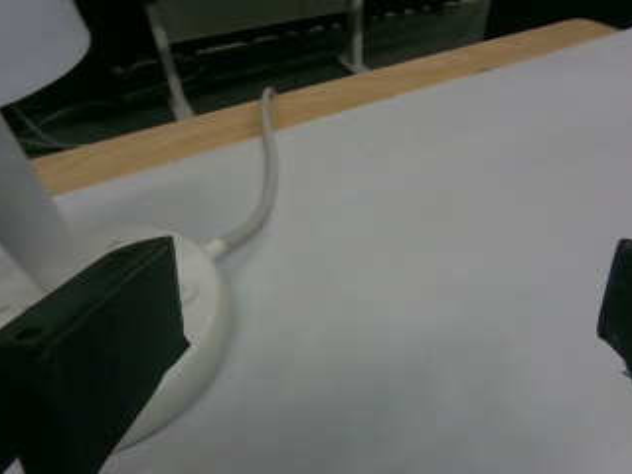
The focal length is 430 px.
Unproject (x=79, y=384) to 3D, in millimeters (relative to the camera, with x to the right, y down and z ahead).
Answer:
(-34, 21, 64)

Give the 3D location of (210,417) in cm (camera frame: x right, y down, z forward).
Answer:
(-4.7, 8.1, 19.5)

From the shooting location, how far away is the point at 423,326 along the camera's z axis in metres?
0.22

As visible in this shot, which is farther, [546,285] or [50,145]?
[50,145]

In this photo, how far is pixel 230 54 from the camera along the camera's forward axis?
1.93 m

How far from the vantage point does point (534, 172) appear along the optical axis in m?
0.31

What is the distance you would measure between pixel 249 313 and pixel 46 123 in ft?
5.85

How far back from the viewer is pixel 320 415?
0.631ft

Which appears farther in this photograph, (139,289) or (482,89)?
(482,89)

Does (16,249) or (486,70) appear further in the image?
(486,70)

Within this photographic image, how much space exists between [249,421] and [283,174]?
182mm

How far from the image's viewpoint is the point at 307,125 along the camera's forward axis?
37.0 centimetres

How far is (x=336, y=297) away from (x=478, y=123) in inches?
8.77

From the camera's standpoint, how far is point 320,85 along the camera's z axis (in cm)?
44.2

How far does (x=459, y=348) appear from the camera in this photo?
0.691ft

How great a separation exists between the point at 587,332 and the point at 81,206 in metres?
0.32

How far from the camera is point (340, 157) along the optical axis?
0.34 meters
